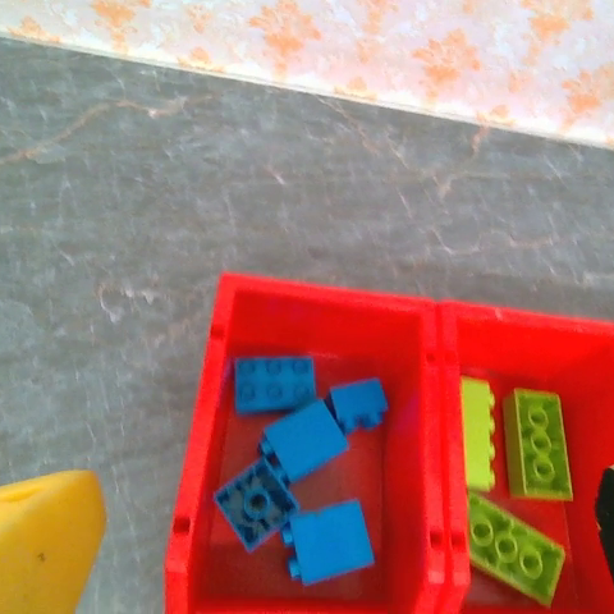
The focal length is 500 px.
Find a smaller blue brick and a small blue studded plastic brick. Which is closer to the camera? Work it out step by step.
Smaller blue brick: at (328, 537), depth ≈ 25.9 cm
Small blue studded plastic brick: at (271, 384), depth ≈ 30.2 cm
Depths: 25.9 < 30.2
Closer: smaller blue brick
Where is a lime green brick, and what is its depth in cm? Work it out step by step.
Pixel: (507, 549)
Opposite edges: (494, 576), (523, 522)
Size in the image = sqrt((523 - 494)^2 + (576 - 522)^2) = 61 px
True size ≈ 3.4 cm
Depth = focal length * true size / size in the image = 500 * 3.4 / 61 = 27.9 cm
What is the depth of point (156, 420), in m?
0.30
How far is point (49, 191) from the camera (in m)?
0.36
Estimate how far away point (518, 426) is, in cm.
31.5
